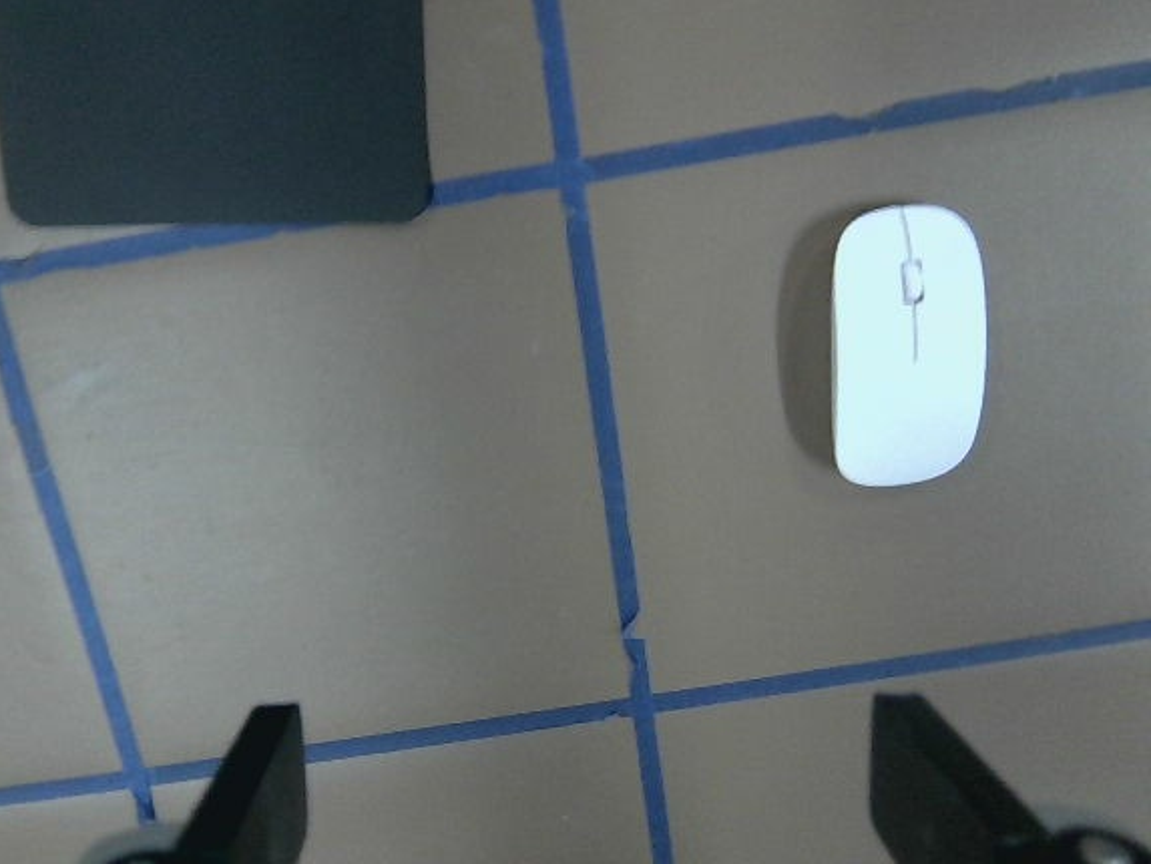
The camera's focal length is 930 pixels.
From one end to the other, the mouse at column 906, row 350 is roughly 112 millimeters.
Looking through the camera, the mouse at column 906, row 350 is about 356 millimeters away.
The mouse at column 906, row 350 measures 58 millimeters across.
